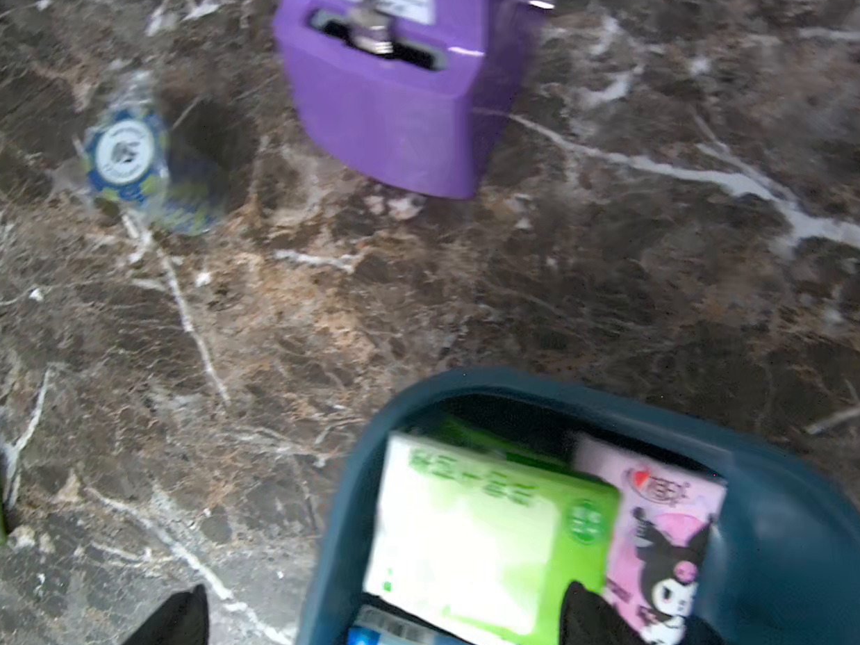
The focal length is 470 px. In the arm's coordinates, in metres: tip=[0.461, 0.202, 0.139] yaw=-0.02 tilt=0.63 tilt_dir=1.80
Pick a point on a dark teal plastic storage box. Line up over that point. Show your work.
Dark teal plastic storage box: at (803, 605)
Where the gripper would land: (412, 539)
Offset right in the image ≈ 0.123 m
Offset up in the image ≈ -0.018 m
Image right, in the arm's axes = (cos(yaw), sin(yaw)) = (cos(-0.02), sin(-0.02)) = (1.000, -0.020)
Image up, in the arm's axes = (-sin(yaw), cos(yaw)) = (0.020, 1.000)
Move = offset right · image right + offset up · image up = 0.123 · (1.000, -0.020) + (-0.018) · (0.020, 1.000) = (0.123, -0.020) m
New position = tip + move = (0.461, 0.202) + (0.123, -0.020) = (0.584, 0.182) m
Length of the move = √(0.123² + (-0.020)²) = 0.125 m
Lined up before the move (within 0.02 m)? 0.125 ≥ 0.02, so no
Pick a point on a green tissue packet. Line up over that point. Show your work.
Green tissue packet: at (492, 532)
Where the gripper would land: (412, 539)
Offset right in the image ≈ 0.026 m
Offset up in the image ≈ 0.004 m
Image right, in the arm's axes = (cos(yaw), sin(yaw)) = (cos(-0.02), sin(-0.02)) = (1.000, -0.020)
Image up, in the arm's axes = (-sin(yaw), cos(yaw)) = (0.020, 1.000)
Move = offset right · image right + offset up · image up = 0.026 · (1.000, -0.020) + 0.004 · (0.020, 1.000) = (0.026, 0.003) m
New position = tip + move = (0.461, 0.202) + (0.026, 0.003) = (0.487, 0.205) m
Length of the move = √(0.026² + 0.003²) = 0.026 m
Lined up before the move (within 0.02 m)? 0.026 ≥ 0.02, so no
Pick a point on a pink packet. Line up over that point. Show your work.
Pink packet: at (669, 497)
Where the gripper would land: (412, 539)
Offset right in the image ≈ 0.089 m
Offset up in the image ≈ 0.011 m
Image right, in the arm's axes = (cos(yaw), sin(yaw)) = (cos(-0.02), sin(-0.02)) = (1.000, -0.020)
Image up, in the arm's axes = (-sin(yaw), cos(yaw)) = (0.020, 1.000)
Move = offset right · image right + offset up · image up = 0.089 · (1.000, -0.020) + 0.011 · (0.020, 1.000) = (0.089, 0.009) m
New position = tip + move = (0.461, 0.202) + (0.089, 0.009) = (0.550, 0.211) m
Length of the move = √(0.089² + 0.009²) = 0.089 m
Lined up before the move (within 0.02 m)? 0.089 ≥ 0.02, so no
